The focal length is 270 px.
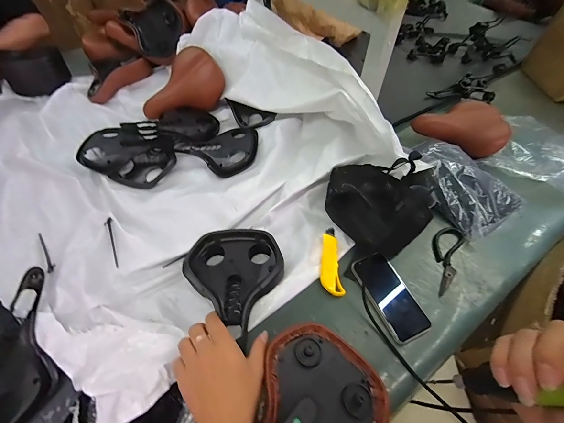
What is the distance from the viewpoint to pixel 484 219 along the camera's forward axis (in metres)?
0.612

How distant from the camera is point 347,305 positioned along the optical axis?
0.524 meters

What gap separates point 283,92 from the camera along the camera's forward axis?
74.9cm

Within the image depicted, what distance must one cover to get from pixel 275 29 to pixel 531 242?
32.33 inches

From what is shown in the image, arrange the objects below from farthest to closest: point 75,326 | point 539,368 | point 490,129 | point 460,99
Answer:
point 460,99 > point 490,129 > point 75,326 > point 539,368

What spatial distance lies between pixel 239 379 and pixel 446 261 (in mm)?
469

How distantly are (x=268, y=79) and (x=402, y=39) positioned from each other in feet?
2.532

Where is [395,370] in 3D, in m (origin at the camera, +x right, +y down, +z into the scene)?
(0.191, 0.265, 0.457)

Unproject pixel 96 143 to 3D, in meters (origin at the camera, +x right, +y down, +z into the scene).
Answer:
(-0.472, -0.172, 0.697)

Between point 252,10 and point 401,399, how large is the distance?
1018mm

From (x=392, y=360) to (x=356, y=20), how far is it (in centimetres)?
71.5

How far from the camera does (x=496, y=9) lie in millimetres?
1401

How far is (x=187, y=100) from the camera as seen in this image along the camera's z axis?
0.773 meters

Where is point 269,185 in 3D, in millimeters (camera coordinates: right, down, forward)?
(-29, -59, 617)

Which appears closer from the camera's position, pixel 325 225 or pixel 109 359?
pixel 109 359

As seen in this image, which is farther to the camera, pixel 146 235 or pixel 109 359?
pixel 146 235

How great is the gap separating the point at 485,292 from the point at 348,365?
1.057 feet

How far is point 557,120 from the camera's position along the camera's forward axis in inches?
34.40

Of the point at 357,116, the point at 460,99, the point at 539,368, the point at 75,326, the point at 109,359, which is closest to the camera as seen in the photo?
the point at 539,368

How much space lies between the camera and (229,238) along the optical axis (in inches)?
21.45

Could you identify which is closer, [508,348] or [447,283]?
[508,348]

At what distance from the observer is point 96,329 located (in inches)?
17.57

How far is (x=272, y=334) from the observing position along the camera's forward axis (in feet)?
1.605
